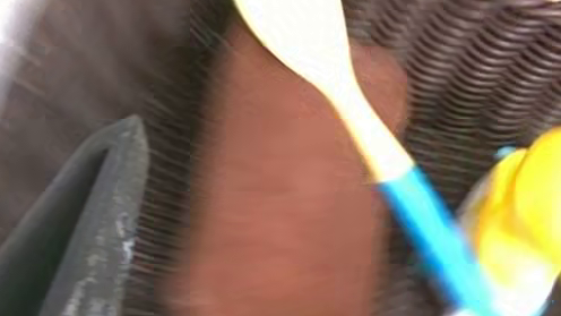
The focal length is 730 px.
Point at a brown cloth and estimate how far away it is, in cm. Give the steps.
Position in the image: (282, 262)
Edge pixels: (192, 176), (387, 215)
Apparent size = √((387 − 192)² + (215 − 176)²) = 199 px
Physical size ≈ 8.0 cm
Distance from the camera = focal length × physical size ÷ apparent size = 730 × 8.0 ÷ 199 = 29.3 cm
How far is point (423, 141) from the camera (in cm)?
37.0
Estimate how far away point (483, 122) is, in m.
0.369
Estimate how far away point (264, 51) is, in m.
0.292
